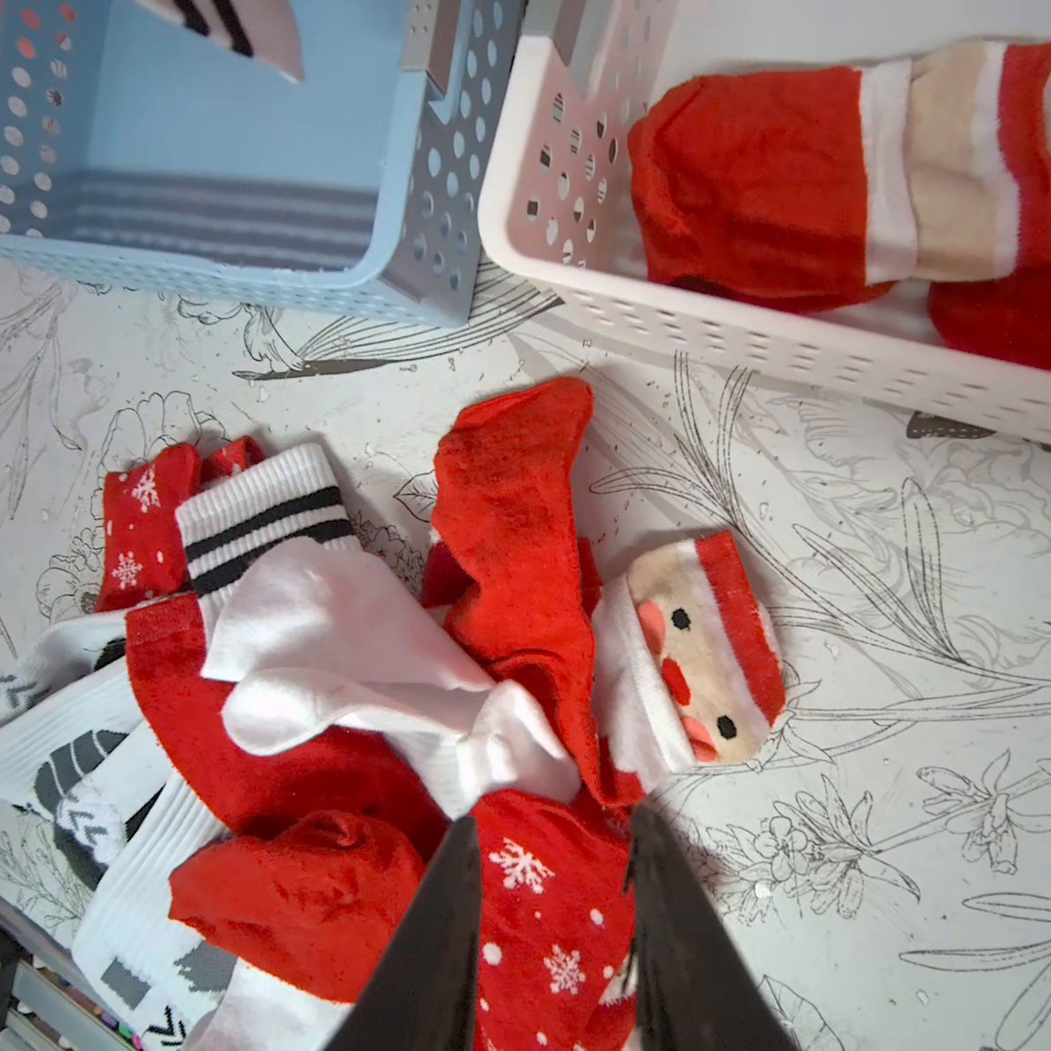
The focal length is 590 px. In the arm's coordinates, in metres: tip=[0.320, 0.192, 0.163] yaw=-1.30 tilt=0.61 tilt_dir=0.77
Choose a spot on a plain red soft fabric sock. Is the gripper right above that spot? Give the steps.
Plain red soft fabric sock: at (304, 899)
Going straight down, the gripper lands at: (666, 690)
Error right in the picture ≈ -0.118 m
Error up in the picture ≈ -0.068 m
Picture right, in the arm's axes = (cos(yaw), sin(yaw)) = (cos(-1.30), sin(-1.30)) = (0.267, -0.964)
Picture up, in the arm's axes = (-sin(yaw), cos(yaw)) = (0.964, 0.267)
Move = error right · picture right + error up · picture up = -0.118 · (0.267, -0.964) + (-0.068) · (0.964, 0.267) = (-0.097, 0.096) m
New position = tip + move = (0.320, 0.192) + (-0.097, 0.096) = (0.223, 0.288) m
Length of the move = √((-0.097)² + 0.096²) = 0.136 m
Lined up (within 0.02 m)? 0.136 ≥ 0.02, so no
